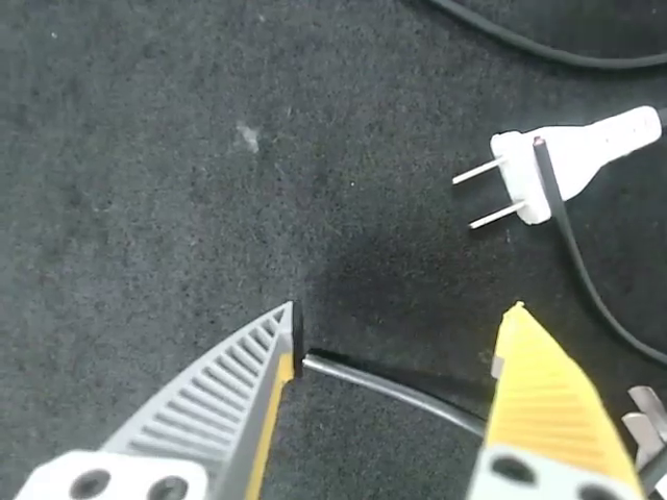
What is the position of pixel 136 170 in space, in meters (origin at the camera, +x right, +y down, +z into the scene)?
(-0.052, -0.020, 0.132)

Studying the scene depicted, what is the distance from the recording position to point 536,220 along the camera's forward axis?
0.391 feet

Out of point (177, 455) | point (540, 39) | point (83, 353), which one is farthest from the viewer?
point (83, 353)

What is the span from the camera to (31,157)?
13.3cm

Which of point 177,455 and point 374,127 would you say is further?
point 374,127

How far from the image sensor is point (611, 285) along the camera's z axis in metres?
0.13

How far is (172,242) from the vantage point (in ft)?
0.44

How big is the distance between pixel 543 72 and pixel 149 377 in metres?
0.14

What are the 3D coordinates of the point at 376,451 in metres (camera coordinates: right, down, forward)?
(0.016, 0.063, 0.144)

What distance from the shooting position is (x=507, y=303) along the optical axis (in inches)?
5.29

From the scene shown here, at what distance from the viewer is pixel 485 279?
133 millimetres

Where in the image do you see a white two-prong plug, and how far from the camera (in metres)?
(526, 177), 0.116 metres

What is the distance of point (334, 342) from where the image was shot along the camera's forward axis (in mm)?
139

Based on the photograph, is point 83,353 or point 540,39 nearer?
point 540,39

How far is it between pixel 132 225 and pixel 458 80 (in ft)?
0.32

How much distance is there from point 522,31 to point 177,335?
12.6 centimetres

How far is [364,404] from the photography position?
5.58 inches

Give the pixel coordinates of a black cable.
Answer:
(396,389)

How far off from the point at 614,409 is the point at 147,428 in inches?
5.11
